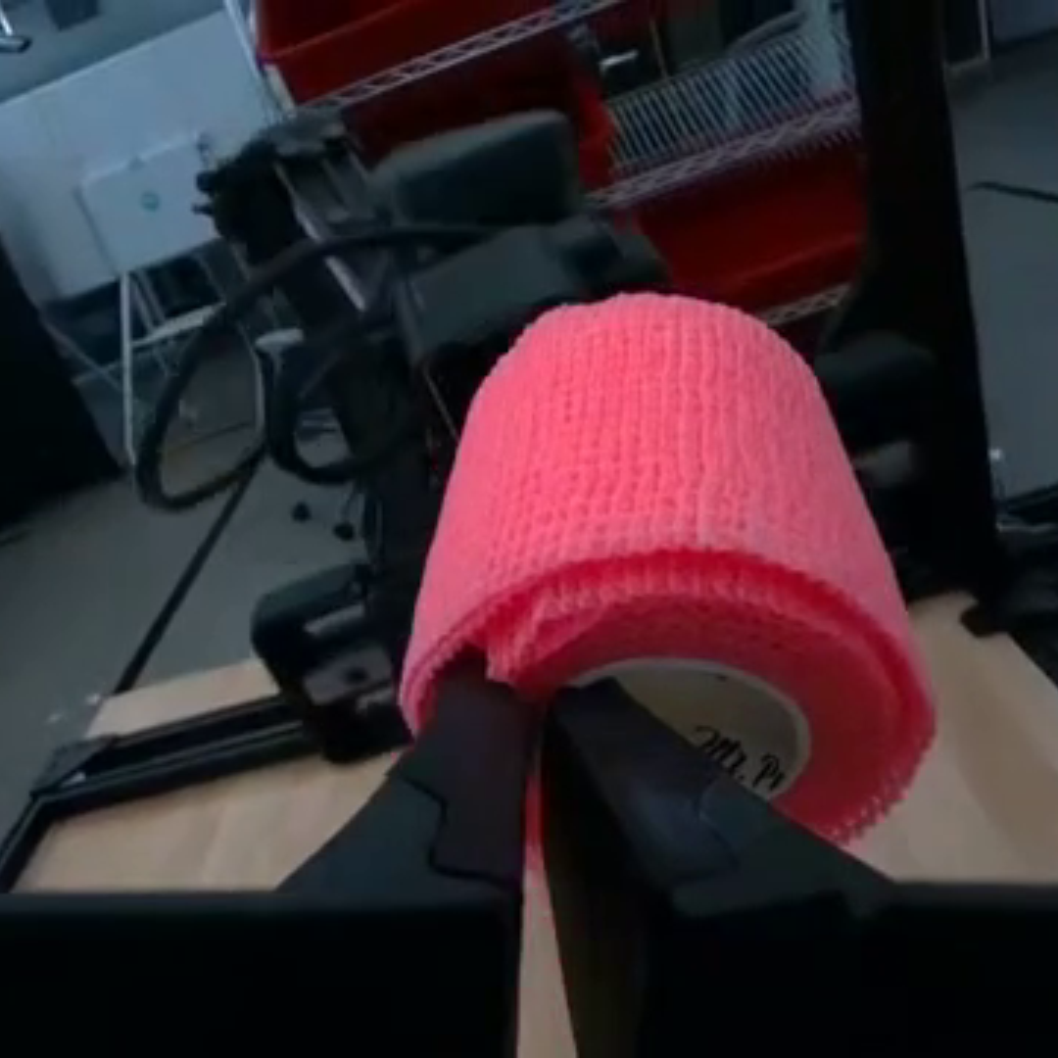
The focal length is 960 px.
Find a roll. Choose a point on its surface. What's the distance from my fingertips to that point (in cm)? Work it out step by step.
Where the fingertips would meet: at (532, 704), depth ≈ 11.0 cm
Roll: at (656, 559), depth ≈ 9.5 cm
Forward = object depth - fingertip depth = 9.5 - 11.0 = -1.5 cm
Right of the fingertips ≈ 1.1 cm
Down from the fingertips ≈ -1.7 cm
Total distance = sqrt(forward^2 + right^2 + down^2) = sqrt((-1.5)^2 + 1.1^2 + (-1.7)^2) = 2.5 cm
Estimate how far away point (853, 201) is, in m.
1.922
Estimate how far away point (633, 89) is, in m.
2.045
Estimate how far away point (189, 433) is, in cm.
509.1
